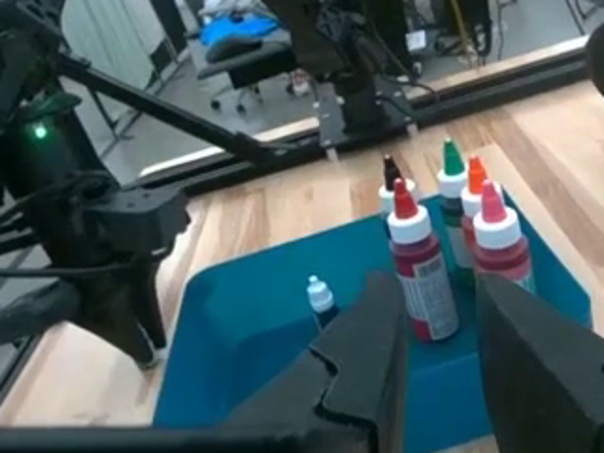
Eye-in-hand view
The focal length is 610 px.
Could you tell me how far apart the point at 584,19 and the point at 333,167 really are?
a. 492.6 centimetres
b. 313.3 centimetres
b
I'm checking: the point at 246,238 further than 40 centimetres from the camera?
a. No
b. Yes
b
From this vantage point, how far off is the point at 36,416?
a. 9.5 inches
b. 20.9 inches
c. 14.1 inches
b
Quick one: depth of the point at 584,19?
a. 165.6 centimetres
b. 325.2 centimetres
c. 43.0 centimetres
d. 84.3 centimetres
b
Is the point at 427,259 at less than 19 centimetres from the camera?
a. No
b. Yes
a
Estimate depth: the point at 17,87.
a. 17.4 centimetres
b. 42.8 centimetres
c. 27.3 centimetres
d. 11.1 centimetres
b
